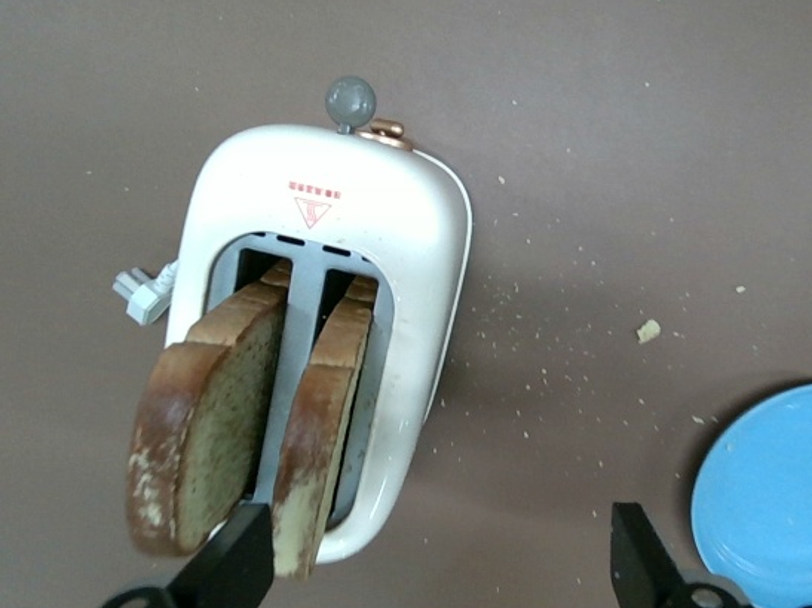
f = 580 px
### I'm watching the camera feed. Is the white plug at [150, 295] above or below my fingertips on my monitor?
Above

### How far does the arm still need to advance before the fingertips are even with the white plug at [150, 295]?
About 9.5 in

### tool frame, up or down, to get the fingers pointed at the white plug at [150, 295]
Up

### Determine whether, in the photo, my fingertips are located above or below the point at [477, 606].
Above

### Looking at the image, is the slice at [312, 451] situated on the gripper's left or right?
Left

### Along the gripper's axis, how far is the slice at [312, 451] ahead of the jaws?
About 1.6 in

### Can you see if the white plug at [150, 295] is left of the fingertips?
Yes

